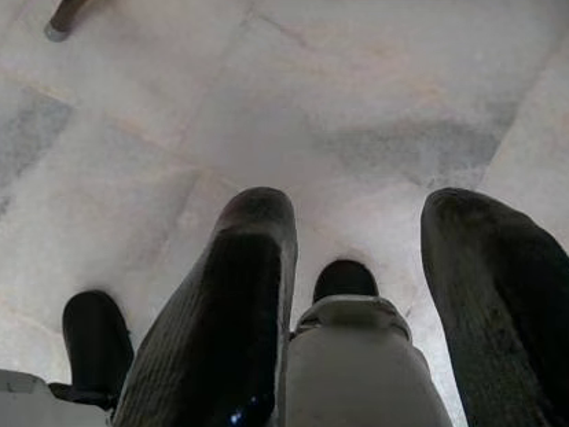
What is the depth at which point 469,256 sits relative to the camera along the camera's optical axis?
0.078m

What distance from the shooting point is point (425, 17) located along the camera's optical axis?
622 mm

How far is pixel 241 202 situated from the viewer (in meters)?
0.092

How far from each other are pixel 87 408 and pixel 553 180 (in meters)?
0.520

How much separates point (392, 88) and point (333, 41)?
8.9cm

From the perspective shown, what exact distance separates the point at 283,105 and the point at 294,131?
0.111 ft

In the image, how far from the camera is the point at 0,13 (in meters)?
0.695

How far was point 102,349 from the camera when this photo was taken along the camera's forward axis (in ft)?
1.955

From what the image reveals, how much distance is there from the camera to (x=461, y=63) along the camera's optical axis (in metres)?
0.616

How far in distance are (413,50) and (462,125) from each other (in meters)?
0.104

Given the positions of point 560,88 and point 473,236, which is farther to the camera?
point 560,88

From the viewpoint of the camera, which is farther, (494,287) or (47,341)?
(47,341)

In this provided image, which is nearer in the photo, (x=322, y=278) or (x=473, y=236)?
(x=473, y=236)

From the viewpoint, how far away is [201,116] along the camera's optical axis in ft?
2.137

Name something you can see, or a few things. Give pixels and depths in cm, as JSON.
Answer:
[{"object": "tiled floor", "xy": [391, 105], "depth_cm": 62.5}]

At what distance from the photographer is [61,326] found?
65.7 centimetres

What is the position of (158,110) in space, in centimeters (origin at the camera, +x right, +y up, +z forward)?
(-15.1, 12.4, 65.8)

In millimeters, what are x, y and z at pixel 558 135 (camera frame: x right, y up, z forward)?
(303, 87, 603)
